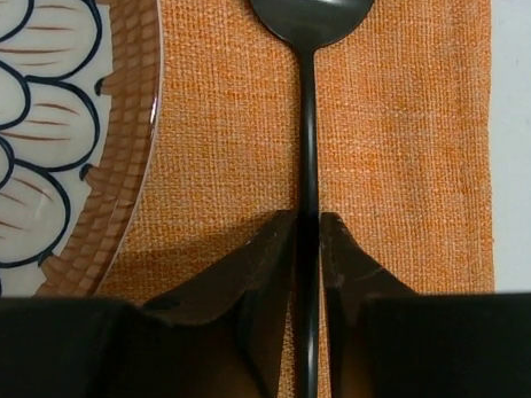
Operator: Would nudging the camera rightward bring the plate near <29, 83> closer to the middle of the view?
Robot: No
Operator: In an upside-down mirrored copy of this picture, flipped only top to bottom, which half holds the part of the plate near <29, 83>: left or right?
Robot: Left
